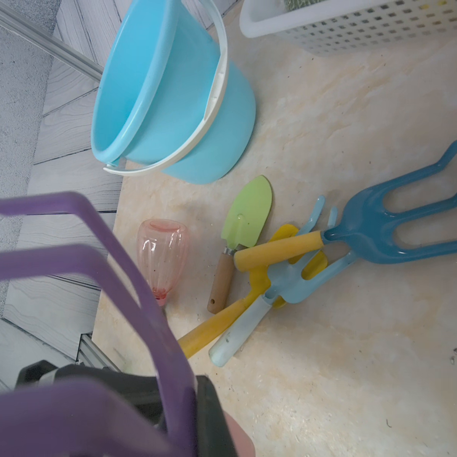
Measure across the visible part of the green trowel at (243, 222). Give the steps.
Actual size ≈ 18.2 cm
Edges: (208, 309), (263, 176)
Apparent size = sqrt((263 - 208)^2 + (309 - 176)^2) = 144 px
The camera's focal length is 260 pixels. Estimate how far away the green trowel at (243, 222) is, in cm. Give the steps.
Depth = focal length * actual size / apparent size = 260 * 18.2 / 144 = 32.9 cm
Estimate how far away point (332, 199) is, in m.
0.267
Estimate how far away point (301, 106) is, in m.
0.313
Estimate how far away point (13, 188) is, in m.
0.638
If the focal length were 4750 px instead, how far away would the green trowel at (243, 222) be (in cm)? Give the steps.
Depth = focal length * actual size / apparent size = 4750 * 18.2 / 144 = 600.3 cm
